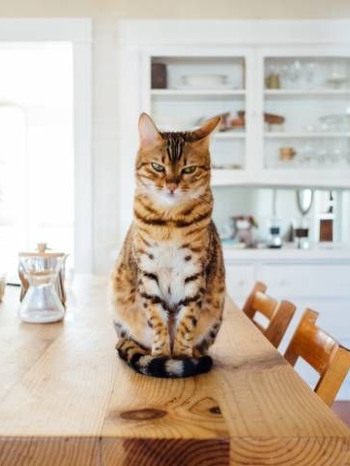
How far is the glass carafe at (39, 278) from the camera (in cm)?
125.1
